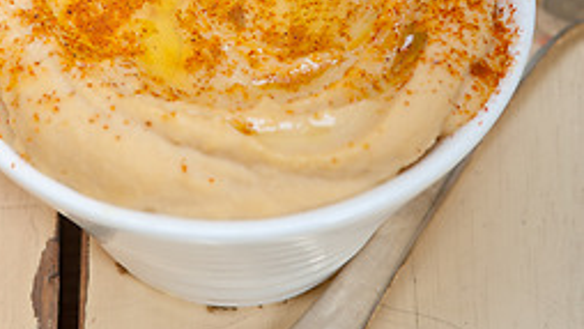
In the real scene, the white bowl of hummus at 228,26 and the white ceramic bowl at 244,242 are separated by 0.046 metres, point to point.
